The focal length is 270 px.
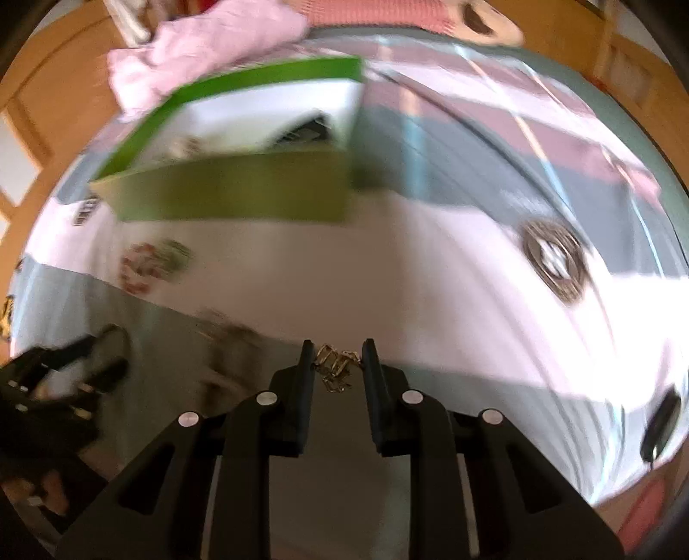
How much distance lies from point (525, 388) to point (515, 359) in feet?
0.071

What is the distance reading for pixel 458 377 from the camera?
0.467ft

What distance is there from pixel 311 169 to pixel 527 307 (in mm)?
176

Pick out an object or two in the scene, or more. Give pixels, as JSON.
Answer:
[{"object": "gold chain", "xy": [336, 366]}]

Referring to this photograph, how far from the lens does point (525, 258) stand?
0.172 metres

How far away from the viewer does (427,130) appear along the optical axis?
0.249m

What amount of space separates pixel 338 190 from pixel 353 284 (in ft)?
0.208

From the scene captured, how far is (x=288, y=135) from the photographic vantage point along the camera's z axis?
242 mm

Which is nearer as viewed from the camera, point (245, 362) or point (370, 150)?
point (245, 362)

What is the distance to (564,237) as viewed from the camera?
0.178 metres

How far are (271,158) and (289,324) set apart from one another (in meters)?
0.106

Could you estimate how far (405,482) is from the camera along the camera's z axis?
0.384 ft

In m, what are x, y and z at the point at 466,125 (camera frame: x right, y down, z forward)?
(0.150, -0.185, 0.249)

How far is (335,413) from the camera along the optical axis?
0.140 meters

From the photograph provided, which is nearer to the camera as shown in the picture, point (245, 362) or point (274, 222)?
point (245, 362)

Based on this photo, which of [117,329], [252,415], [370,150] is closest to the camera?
[252,415]

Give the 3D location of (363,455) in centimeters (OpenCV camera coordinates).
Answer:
(1.4, 9.9, 12.8)

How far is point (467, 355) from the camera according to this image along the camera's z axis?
0.483 feet
